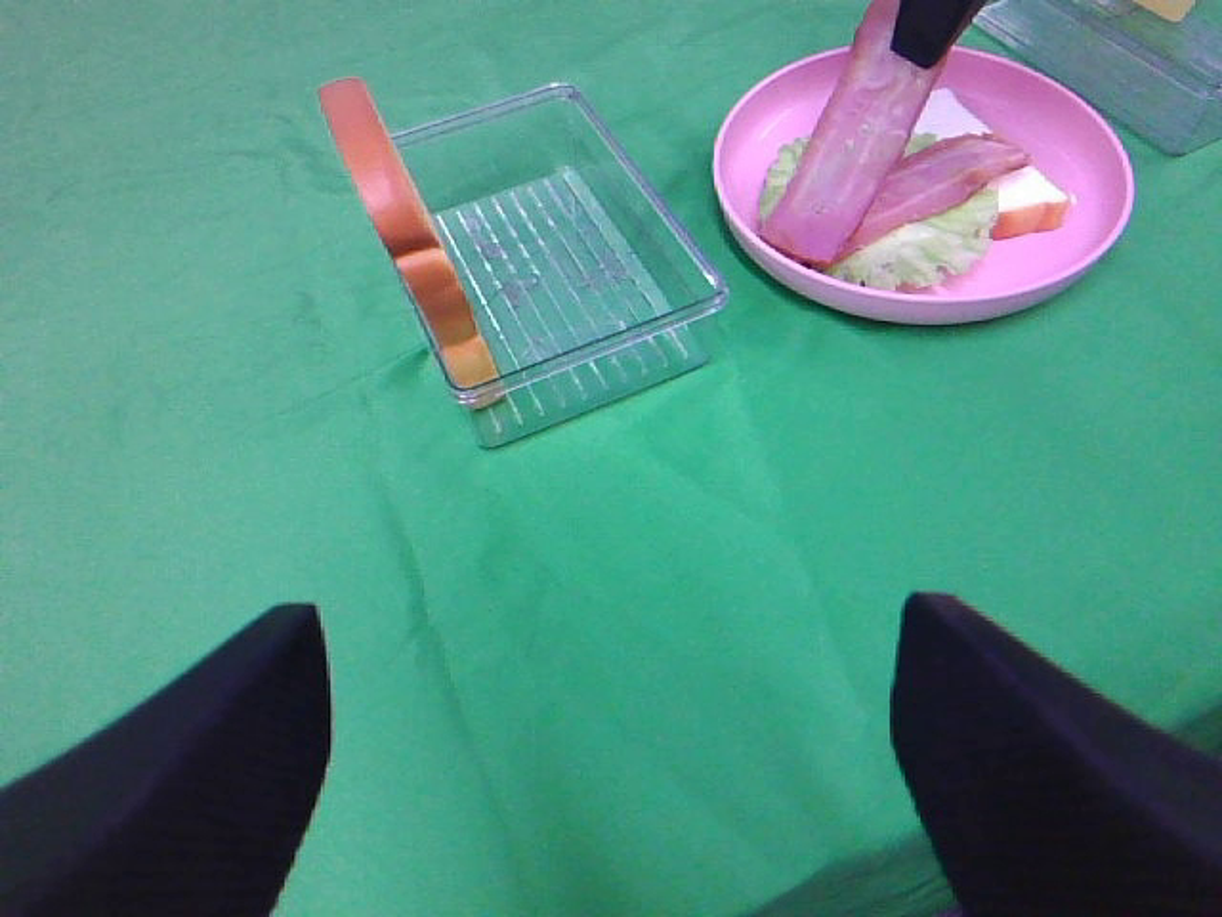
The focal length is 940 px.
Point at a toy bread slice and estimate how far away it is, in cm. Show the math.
Position in the image: (388, 191)
Edges: (385, 244), (431, 221)
Apparent span = √((431 − 385)² + (244 − 221)²) = 51 px
Physical span ≈ 2.0 cm
Depth = focal length × physical span ÷ apparent span = 940 × 2.0 ÷ 51 = 36.9 cm
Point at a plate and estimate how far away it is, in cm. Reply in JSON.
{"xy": [1072, 144], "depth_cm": 51.6}
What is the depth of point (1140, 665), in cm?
35.8
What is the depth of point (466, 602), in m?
0.391
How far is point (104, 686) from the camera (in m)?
0.380
